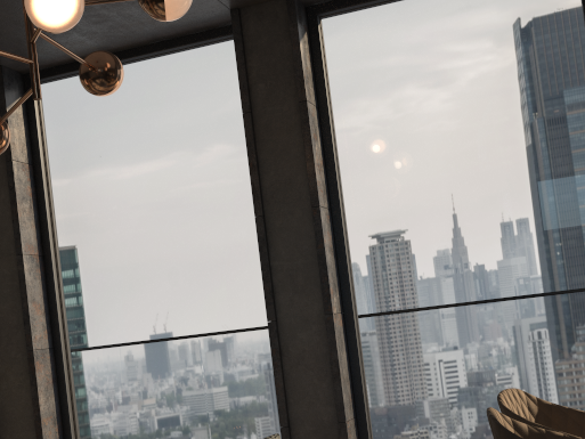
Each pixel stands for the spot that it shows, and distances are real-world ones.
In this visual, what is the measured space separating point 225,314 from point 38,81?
2792 mm

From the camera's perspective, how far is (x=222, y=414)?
604 centimetres

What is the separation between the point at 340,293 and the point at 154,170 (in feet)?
4.65

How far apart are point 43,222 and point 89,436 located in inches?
55.4

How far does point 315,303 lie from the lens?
5.65 m

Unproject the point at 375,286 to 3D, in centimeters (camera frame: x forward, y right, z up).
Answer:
(584, 47, -39)

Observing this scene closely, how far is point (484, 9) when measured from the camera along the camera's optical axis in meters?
5.80

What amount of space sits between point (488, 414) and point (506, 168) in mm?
2910

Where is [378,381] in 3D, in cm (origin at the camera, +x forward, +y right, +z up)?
(580, 49, -93)

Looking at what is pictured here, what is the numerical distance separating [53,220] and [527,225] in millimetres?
2926

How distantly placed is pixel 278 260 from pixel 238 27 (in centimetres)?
135

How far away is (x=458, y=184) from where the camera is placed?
5765mm

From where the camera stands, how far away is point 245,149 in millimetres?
6116

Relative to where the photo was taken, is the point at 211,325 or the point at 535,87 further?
the point at 211,325

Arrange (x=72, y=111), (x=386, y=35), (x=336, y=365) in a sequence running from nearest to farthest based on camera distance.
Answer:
1. (x=336, y=365)
2. (x=386, y=35)
3. (x=72, y=111)

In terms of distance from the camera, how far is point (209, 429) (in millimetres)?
6053

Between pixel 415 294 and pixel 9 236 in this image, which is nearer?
pixel 415 294

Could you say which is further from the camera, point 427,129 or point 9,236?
point 9,236

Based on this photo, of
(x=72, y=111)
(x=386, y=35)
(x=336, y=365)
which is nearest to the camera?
(x=336, y=365)

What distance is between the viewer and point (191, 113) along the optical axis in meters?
6.23

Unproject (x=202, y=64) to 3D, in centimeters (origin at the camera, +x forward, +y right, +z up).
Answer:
(623, -55, 94)

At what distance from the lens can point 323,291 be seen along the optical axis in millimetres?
5620

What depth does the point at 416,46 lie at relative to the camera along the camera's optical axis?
589cm
